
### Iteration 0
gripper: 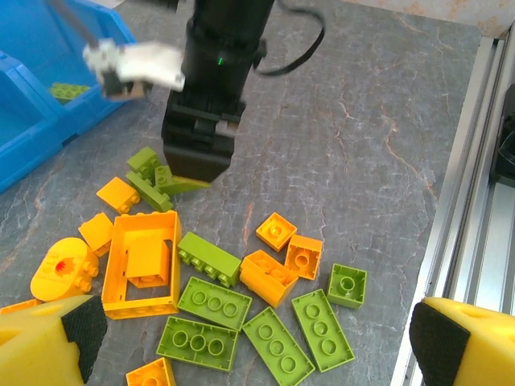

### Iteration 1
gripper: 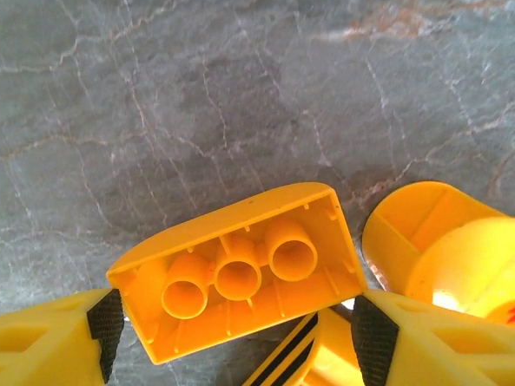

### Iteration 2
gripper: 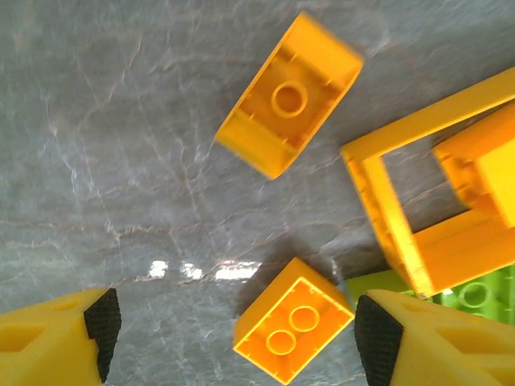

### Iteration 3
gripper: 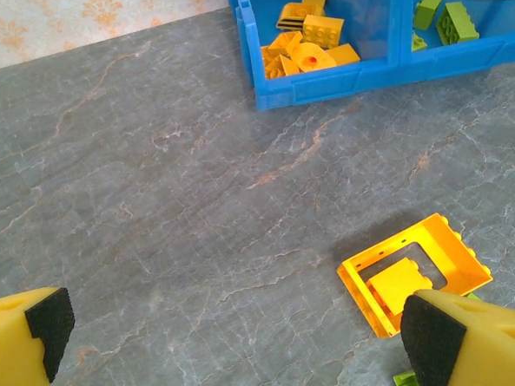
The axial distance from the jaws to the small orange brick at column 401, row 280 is 14.2 cm.
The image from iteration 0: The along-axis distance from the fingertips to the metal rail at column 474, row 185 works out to 27.9 cm.
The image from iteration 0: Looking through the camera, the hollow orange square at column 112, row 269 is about 30.2 cm away.
